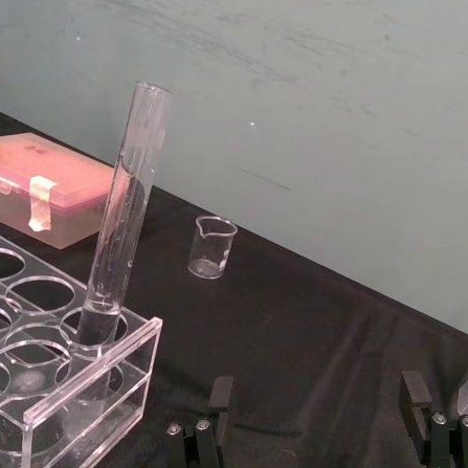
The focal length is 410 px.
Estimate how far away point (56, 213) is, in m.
0.340
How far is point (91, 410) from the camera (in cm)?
20.2
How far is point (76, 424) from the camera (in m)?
0.198
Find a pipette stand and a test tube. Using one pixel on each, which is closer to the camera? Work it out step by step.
Pipette stand: at (46, 402), depth ≈ 15.7 cm
Test tube: at (149, 112), depth ≈ 18.5 cm
Comparison: 15.7 < 18.5
Closer to the camera: pipette stand
